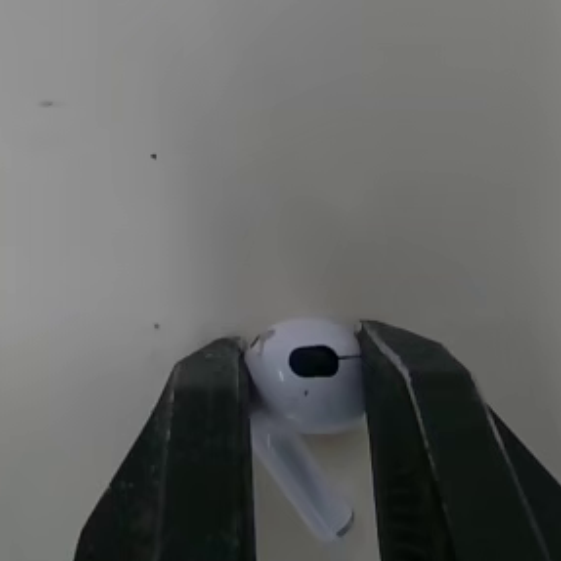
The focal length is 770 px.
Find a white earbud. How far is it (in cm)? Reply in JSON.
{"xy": [303, 364], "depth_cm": 9.4}
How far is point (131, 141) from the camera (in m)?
0.10
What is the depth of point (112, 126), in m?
0.10
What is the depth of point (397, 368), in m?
0.08
